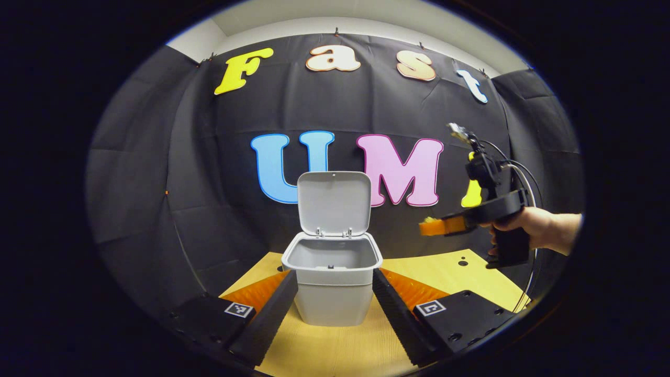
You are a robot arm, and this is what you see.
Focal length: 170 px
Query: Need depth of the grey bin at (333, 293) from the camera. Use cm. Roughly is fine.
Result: 28 centimeters
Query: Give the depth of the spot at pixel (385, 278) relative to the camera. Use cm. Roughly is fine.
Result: 12 centimeters
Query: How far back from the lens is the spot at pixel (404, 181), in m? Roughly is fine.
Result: 0.61 meters
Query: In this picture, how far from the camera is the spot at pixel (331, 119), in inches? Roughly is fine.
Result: 22 inches
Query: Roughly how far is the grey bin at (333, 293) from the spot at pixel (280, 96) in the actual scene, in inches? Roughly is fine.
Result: 30 inches
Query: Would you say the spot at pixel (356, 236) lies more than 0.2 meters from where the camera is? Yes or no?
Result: yes
